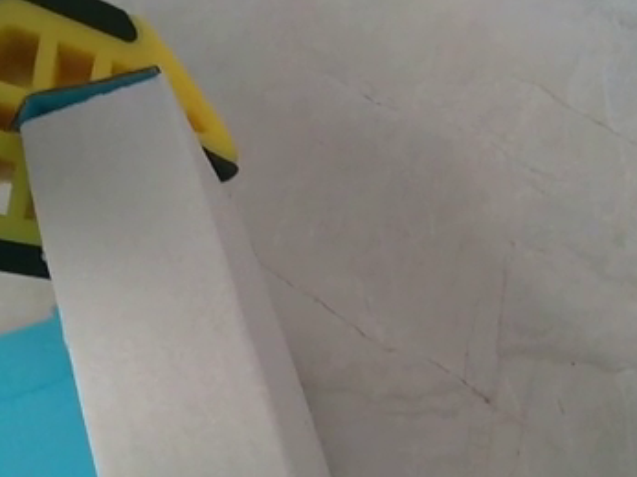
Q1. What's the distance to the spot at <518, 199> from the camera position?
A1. 0.268 m.

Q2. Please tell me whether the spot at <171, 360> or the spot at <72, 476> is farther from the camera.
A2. The spot at <72, 476> is more distant.

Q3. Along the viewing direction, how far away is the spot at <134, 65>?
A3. Close to 0.145 m.

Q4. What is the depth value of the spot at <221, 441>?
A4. The depth is 0.100 m.

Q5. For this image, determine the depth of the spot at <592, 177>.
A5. Depth: 0.269 m.

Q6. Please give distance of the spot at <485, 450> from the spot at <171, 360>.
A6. I get 0.153 m.

